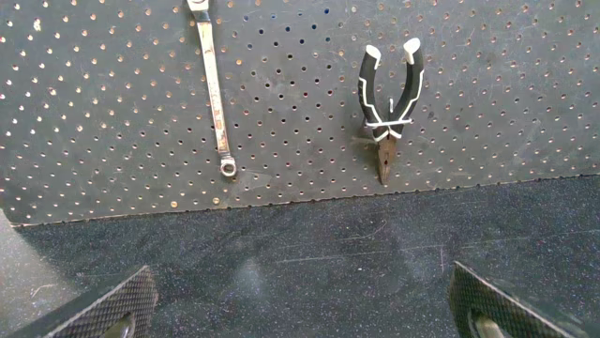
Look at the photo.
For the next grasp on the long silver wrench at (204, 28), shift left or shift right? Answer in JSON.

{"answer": "left"}

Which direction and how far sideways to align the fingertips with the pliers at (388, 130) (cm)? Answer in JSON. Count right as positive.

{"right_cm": 8.1}

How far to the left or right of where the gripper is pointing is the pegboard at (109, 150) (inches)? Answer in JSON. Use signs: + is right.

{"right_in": -8.9}

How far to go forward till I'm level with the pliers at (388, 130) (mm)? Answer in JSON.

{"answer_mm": 225}

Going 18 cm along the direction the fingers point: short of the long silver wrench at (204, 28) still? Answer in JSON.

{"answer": true}

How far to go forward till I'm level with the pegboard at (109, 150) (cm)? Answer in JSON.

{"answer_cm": 23.2}

